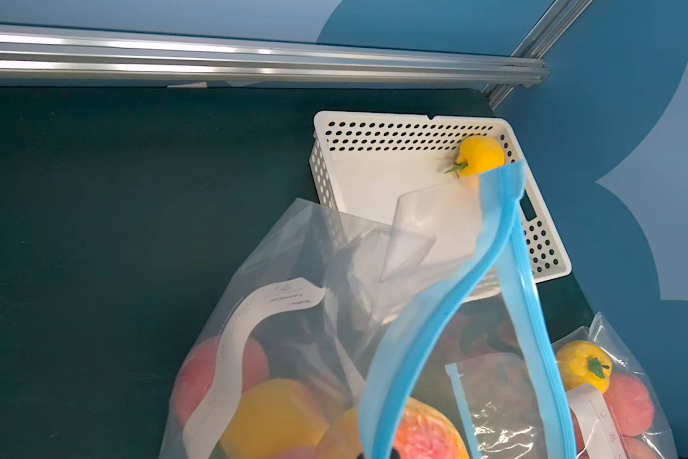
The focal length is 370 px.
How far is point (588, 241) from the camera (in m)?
0.65
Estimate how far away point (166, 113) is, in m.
0.44
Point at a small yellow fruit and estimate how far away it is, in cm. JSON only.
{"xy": [480, 154], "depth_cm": 55.7}
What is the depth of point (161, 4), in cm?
39.2
